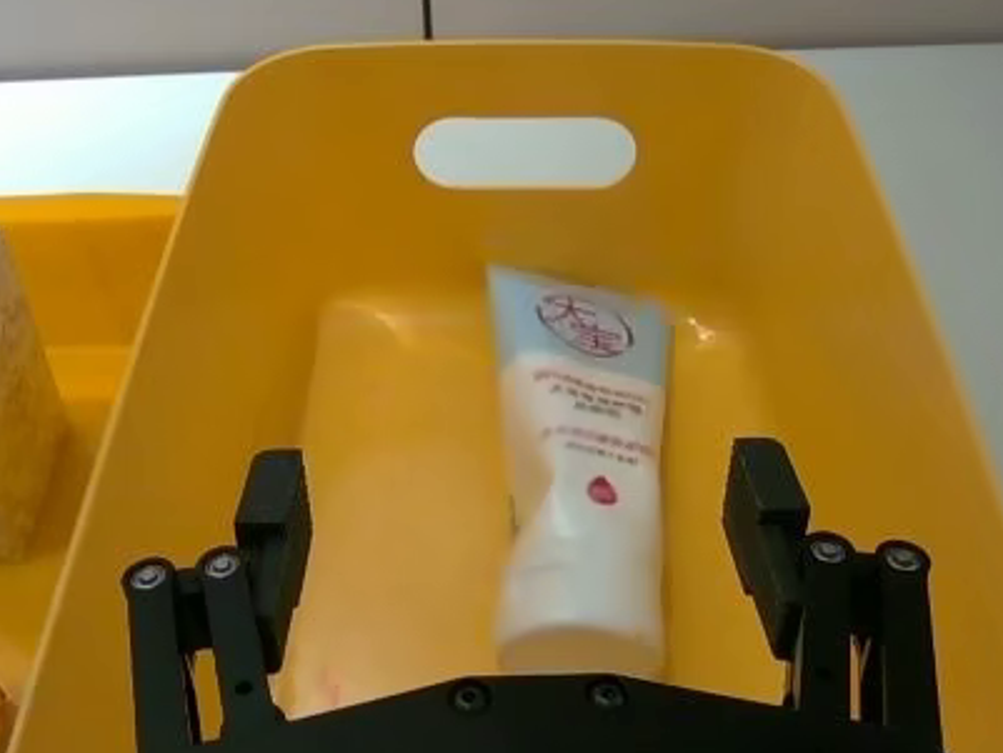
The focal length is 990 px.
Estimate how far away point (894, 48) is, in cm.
53.6
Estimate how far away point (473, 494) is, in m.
0.36
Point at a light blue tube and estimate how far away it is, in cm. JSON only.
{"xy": [581, 466], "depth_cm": 32.4}
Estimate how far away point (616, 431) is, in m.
0.34
